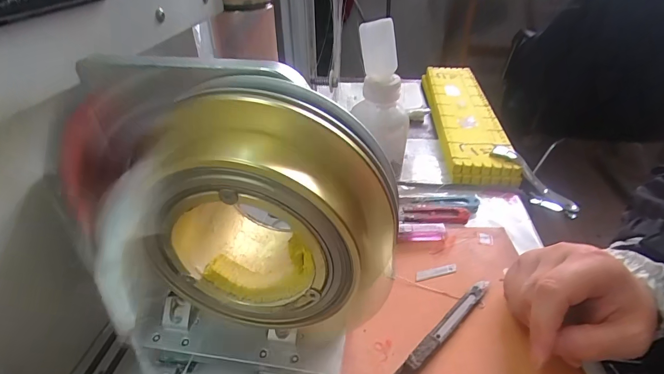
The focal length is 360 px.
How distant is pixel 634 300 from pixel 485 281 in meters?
0.104

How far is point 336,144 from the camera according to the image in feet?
0.432

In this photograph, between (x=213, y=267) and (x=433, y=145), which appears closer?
(x=213, y=267)

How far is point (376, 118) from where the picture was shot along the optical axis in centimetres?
39.4

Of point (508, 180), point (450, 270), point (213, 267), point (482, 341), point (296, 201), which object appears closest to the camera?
point (296, 201)

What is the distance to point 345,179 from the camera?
5.45 inches

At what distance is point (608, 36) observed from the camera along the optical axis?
1033mm

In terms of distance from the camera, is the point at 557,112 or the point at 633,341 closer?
the point at 633,341

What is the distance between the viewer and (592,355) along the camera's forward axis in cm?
21.7

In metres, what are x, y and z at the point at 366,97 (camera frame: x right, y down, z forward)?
(0.038, -0.096, 0.387)

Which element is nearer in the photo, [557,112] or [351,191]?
[351,191]

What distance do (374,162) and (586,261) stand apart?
0.184 m

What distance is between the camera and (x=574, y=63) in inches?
42.37

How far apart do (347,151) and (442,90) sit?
0.535m

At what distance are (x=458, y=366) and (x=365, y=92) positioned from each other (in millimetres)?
270

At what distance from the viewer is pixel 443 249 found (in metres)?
0.346

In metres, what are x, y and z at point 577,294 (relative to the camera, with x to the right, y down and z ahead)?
(0.150, 0.066, 0.219)

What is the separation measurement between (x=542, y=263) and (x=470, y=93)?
41.0cm

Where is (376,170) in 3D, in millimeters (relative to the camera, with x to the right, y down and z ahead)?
(17, -6, 138)

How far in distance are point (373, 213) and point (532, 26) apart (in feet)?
5.393

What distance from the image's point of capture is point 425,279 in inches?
12.51

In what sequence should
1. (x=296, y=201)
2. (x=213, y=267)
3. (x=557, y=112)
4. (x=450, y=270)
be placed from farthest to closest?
(x=557, y=112) > (x=450, y=270) > (x=213, y=267) > (x=296, y=201)

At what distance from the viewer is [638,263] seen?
274 millimetres
